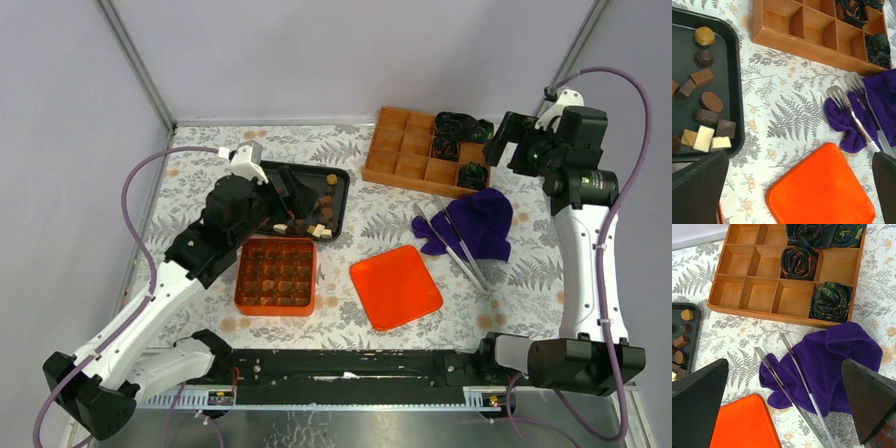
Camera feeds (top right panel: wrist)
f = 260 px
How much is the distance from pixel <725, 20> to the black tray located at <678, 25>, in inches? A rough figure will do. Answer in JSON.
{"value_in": 3}

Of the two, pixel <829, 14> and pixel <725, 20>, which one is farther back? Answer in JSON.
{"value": "pixel <829, 14>"}

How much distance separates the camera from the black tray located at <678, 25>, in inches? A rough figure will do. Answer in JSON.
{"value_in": 17}

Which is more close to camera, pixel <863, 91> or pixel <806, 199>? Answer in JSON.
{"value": "pixel <806, 199>"}

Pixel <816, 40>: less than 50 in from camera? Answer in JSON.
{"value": true}

